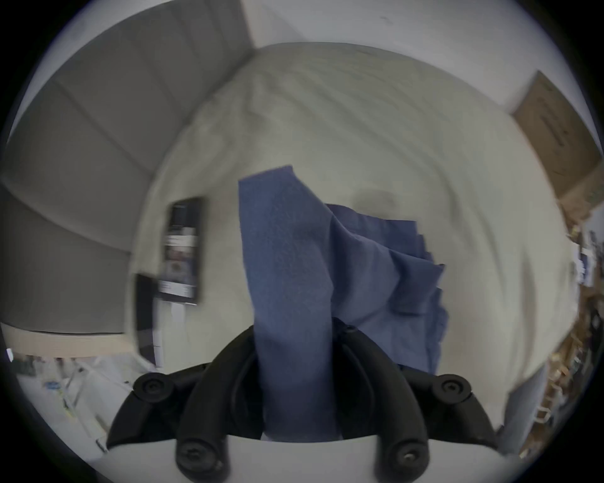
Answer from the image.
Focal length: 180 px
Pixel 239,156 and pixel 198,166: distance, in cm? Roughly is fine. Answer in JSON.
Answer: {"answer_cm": 8}
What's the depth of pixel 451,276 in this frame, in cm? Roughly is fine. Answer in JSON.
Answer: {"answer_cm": 17}
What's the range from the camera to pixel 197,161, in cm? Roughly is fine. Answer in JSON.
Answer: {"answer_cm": 25}
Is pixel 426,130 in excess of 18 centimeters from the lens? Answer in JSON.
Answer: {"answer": true}
